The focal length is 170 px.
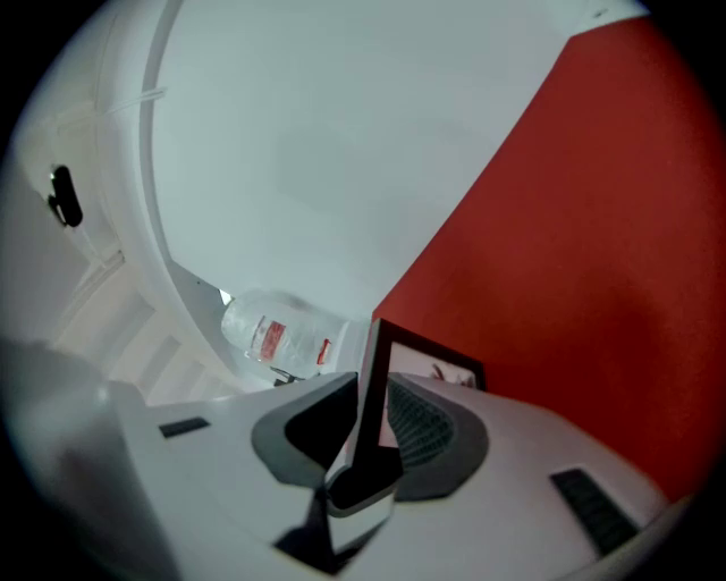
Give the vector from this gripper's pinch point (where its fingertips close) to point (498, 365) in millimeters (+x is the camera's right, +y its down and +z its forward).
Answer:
(165, 38, 59)

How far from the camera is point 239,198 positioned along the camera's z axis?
497mm

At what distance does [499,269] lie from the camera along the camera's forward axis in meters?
0.220

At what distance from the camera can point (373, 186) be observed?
42.7 cm

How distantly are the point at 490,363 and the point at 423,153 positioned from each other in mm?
464

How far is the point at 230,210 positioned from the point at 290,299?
1.547 feet

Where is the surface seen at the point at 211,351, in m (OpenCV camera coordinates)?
(-2.259, 0.899, 1.930)

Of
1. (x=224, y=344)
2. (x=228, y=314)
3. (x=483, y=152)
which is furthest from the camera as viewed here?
(x=224, y=344)

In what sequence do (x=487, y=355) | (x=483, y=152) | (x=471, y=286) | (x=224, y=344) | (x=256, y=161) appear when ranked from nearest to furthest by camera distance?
(x=487, y=355) < (x=471, y=286) < (x=483, y=152) < (x=256, y=161) < (x=224, y=344)

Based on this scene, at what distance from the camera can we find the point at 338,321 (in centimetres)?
79.4

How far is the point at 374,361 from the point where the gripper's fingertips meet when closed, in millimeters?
24

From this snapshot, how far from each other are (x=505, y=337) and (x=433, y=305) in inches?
7.21

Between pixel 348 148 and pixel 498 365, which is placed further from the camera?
pixel 348 148

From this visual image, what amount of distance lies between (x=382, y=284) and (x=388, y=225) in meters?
0.229

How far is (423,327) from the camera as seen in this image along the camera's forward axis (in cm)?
35.3

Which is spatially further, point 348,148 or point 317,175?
point 317,175

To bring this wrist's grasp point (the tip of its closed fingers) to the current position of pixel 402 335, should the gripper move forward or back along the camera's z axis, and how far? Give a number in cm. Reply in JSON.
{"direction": "forward", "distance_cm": 3.5}

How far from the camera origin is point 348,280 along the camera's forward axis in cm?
66.3

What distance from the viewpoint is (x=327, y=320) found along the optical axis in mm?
754

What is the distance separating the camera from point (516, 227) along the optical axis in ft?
0.676

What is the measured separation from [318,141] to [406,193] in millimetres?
279

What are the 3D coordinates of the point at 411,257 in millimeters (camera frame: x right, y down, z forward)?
(148, -108, 546)

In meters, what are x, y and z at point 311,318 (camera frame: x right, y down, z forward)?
(-0.234, 0.122, 0.710)

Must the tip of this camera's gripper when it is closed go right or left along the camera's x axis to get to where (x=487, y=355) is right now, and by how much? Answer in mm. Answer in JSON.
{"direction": "right", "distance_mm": 164}

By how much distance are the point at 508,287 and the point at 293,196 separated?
58.7 centimetres

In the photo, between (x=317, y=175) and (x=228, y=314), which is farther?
(x=228, y=314)

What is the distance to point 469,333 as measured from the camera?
23.3 centimetres
